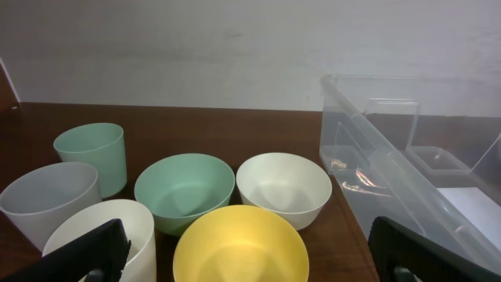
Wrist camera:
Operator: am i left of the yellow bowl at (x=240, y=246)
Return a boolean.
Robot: false
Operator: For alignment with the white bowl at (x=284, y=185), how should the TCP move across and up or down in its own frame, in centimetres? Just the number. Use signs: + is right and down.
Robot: (5, 15)
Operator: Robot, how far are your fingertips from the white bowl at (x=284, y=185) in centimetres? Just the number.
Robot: 29
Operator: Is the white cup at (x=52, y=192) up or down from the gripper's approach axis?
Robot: down
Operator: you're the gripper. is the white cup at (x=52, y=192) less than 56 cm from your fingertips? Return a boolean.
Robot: true
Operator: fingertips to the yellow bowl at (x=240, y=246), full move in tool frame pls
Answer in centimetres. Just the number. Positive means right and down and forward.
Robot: (-1, 16, 13)
